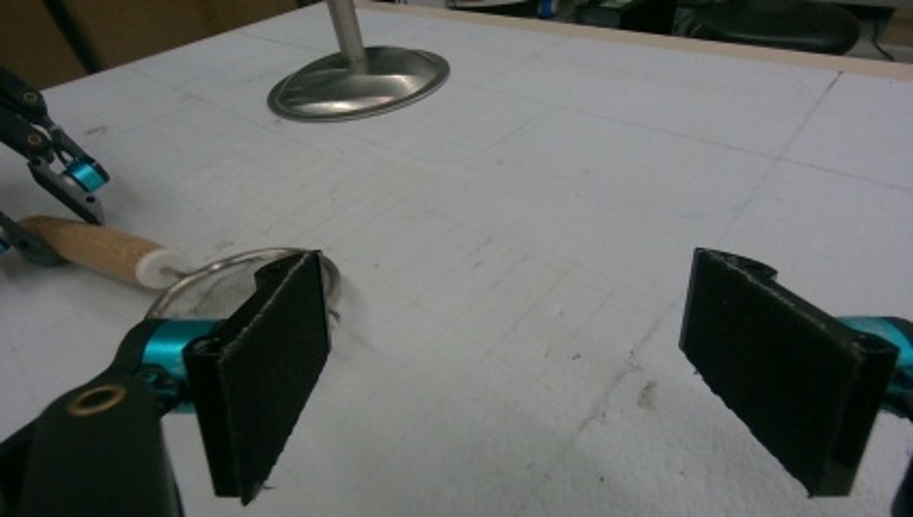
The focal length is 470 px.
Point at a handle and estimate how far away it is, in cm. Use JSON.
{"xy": [106, 250], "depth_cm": 20.9}
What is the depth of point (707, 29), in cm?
100.5
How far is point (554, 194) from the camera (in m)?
0.233
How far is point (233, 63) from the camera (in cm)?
46.7
